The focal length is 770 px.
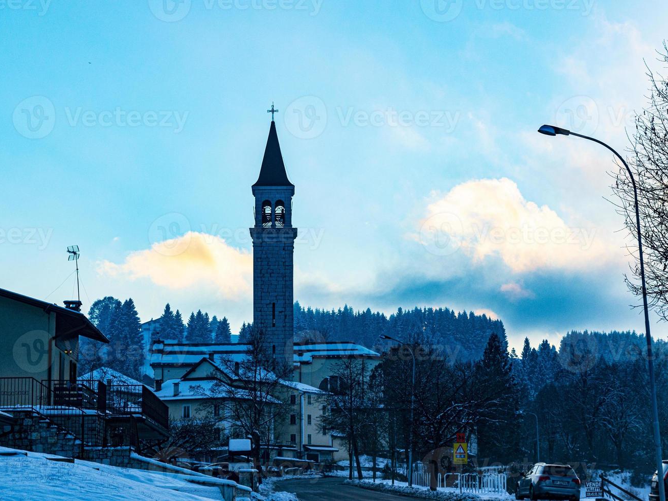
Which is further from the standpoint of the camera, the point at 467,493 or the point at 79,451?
the point at 467,493

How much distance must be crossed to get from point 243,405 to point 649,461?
1672 inches

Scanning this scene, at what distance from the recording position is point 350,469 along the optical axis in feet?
232

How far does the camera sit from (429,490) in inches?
1584

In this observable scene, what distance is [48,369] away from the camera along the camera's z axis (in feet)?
91.2

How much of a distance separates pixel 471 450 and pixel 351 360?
45.1ft

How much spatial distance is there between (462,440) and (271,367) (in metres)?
36.8

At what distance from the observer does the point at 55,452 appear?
23.0 m

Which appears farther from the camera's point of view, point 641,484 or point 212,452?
point 212,452

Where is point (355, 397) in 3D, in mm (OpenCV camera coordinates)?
(1985, 13614, 70858)

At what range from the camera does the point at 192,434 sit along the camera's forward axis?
163ft

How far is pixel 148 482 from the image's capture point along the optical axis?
17.0m

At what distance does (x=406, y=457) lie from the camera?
71.3m

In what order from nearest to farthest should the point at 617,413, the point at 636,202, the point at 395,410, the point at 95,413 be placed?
the point at 636,202 → the point at 95,413 → the point at 395,410 → the point at 617,413

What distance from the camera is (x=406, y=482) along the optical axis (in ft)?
196

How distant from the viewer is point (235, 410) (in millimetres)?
52259

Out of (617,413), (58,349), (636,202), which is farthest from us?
(617,413)

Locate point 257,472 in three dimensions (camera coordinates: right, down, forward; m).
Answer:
(-3.73, 10.81, 37.42)

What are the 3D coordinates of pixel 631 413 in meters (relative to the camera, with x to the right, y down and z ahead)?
(29.38, 16.10, 75.39)

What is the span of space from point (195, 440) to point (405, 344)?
15915mm

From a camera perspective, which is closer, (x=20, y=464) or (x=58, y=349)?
(x=20, y=464)

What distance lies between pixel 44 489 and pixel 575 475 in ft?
66.5

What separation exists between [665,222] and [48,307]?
798 inches
